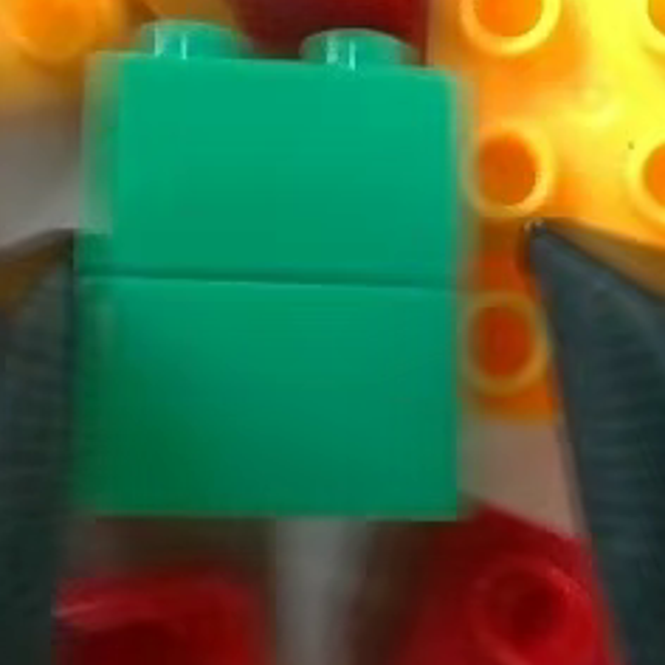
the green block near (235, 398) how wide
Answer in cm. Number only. 1.9
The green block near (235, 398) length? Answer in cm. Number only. 3.1
